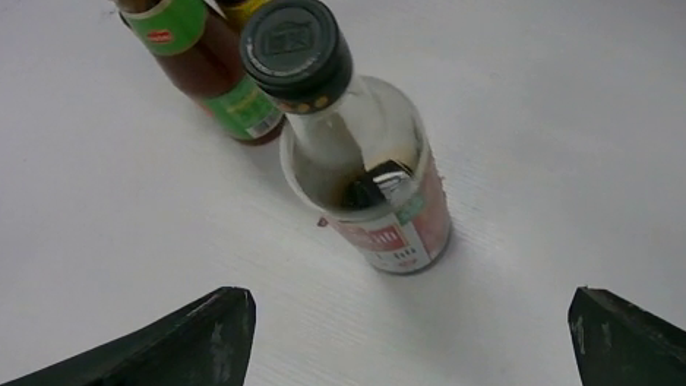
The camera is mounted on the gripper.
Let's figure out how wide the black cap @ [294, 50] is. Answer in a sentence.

It measures about 1 inch.

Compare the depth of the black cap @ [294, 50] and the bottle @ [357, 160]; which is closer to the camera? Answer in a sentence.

The black cap sits closer.

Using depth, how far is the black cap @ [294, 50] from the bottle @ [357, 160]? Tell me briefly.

Just about 3 inches.

